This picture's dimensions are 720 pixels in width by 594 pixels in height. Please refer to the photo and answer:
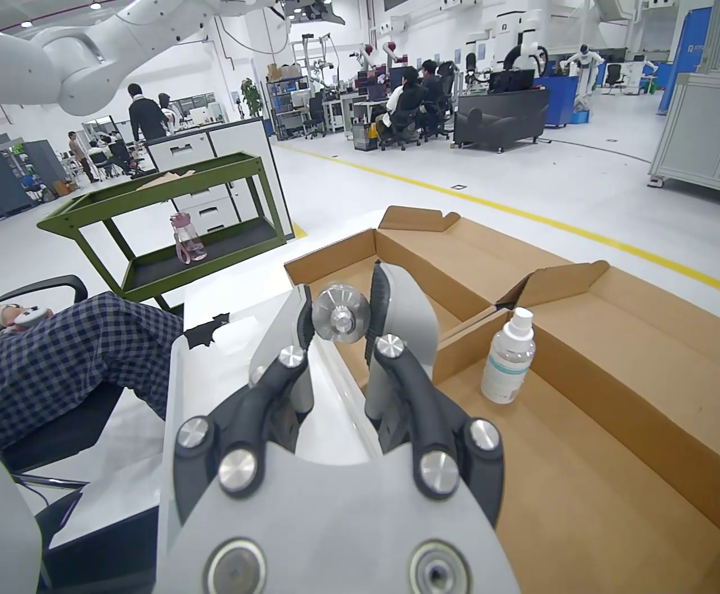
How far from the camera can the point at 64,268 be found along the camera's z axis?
2464mm

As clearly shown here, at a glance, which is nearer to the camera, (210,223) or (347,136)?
(210,223)

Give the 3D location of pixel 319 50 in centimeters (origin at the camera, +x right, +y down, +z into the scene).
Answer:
(-67.3, -540.0, 594.5)

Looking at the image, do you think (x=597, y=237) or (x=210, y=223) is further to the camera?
(x=210, y=223)

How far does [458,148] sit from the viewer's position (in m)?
3.788

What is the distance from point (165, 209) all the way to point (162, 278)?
3.011m

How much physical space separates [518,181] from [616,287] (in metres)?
2.548

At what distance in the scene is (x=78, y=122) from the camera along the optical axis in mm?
4746

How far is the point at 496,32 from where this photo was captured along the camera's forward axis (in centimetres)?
307.7

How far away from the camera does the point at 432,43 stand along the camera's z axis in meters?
5.694

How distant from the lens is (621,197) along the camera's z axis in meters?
1.915

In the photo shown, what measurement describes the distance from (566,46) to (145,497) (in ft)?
26.435

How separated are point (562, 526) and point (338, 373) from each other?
0.254 meters

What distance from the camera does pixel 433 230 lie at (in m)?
0.658

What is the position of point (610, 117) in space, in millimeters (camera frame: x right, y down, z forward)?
(4552, -2921, 4191)

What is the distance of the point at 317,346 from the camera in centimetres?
44.6

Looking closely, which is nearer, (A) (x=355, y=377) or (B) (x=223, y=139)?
(A) (x=355, y=377)

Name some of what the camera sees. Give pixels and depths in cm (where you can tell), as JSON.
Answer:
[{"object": "green cart", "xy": [169, 225]}, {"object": "checked shirt", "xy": [61, 348], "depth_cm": 51.4}]
